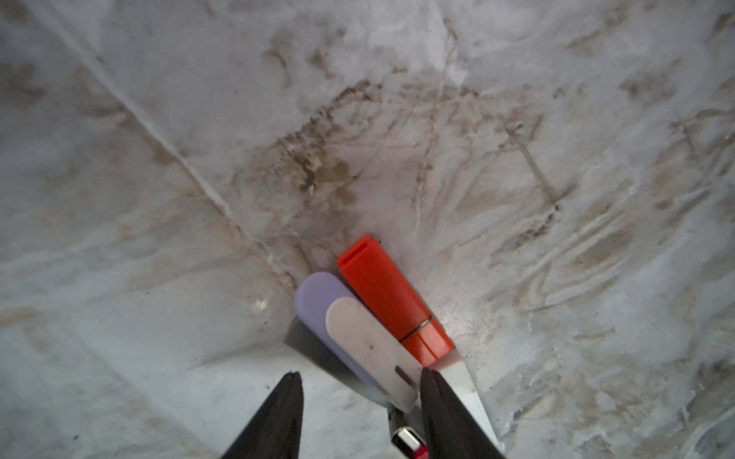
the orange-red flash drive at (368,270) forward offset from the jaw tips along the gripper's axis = 1.6 centimetres
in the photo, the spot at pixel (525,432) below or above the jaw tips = below
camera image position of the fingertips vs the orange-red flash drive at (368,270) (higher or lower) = lower
